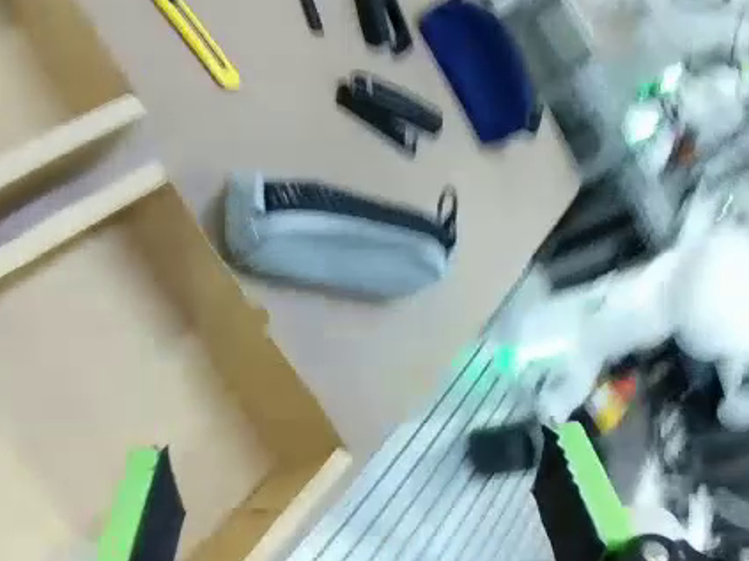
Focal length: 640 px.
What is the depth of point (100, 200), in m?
0.363
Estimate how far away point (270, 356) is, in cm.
44.1
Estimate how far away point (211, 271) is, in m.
0.429
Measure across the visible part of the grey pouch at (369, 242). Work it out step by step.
Actual size ≈ 21.1 cm
Edges: (221, 232), (454, 248)
Size in the image = √((454 - 221)² + (248 - 232)²) = 234 px
